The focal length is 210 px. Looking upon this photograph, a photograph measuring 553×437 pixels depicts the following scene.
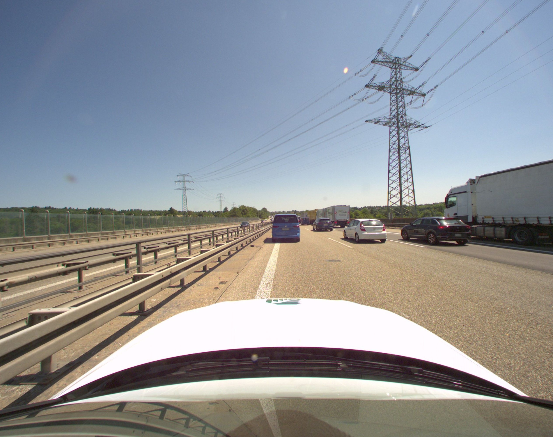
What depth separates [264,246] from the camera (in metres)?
12.1

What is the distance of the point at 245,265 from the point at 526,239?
45.9 ft

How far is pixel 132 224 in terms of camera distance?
33.7m

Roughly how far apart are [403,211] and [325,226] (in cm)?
5714

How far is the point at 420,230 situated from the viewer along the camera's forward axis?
1260 cm

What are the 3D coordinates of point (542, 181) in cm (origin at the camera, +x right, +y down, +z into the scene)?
(1247, -172, 969)

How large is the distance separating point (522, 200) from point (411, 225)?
4.97 m

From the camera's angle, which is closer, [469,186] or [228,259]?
[228,259]

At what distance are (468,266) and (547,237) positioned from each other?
7503mm

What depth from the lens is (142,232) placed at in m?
35.8

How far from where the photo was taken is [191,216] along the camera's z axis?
183 feet

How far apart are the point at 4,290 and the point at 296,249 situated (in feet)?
28.7

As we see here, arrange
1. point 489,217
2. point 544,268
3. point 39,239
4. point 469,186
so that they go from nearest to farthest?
point 544,268, point 489,217, point 469,186, point 39,239

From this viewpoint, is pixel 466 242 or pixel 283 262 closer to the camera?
pixel 283 262

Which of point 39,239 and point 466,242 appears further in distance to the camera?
point 39,239

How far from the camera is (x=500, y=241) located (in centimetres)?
1242

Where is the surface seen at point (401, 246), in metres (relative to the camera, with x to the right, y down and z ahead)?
(6.54, 1.44, 10.97)

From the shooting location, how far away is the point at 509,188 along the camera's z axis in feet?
36.5

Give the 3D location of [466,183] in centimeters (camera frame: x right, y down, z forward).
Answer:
(1277, -228, 1398)

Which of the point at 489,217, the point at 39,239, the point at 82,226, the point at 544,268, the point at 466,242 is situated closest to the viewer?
the point at 544,268

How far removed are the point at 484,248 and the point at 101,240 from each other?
120 ft

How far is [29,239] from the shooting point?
20147 millimetres

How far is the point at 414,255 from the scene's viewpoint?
27.4 feet
